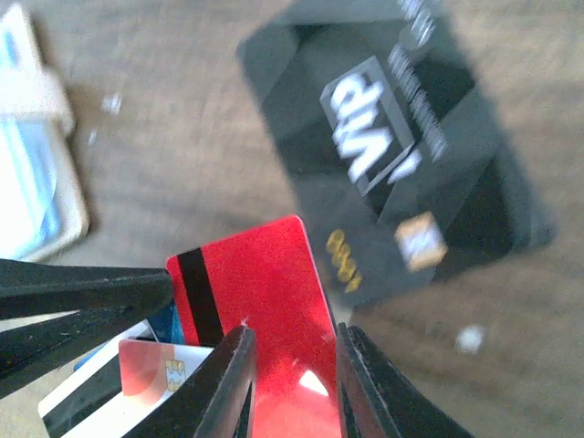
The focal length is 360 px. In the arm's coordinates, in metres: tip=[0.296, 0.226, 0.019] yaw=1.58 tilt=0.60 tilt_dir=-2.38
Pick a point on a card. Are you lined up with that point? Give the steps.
Card: pixel (254, 278)
Going straight down, the gripper lands at: (302, 342)
Offset right in the image ≈ -0.016 m
Offset up in the image ≈ 0.016 m
Image right, in the arm's axes = (cos(yaw), sin(yaw)) = (cos(1.58), sin(1.58)) = (-0.009, 1.000)
Image up, in the arm's axes = (-sin(yaw), cos(yaw)) = (-1.000, -0.009)
Move = offset right × image right + offset up × image up = -0.016 × (-0.009, 1.000) + 0.016 × (-1.000, -0.009) = (-0.016, -0.016) m
Target = tip + move = (0.296, 0.226) + (-0.016, -0.016) = (0.280, 0.210) m
Distance to move = √((-0.016)² + (-0.016)²) = 0.023 m
Lined up (within 0.02 m)? 0.023 ≥ 0.02, so no
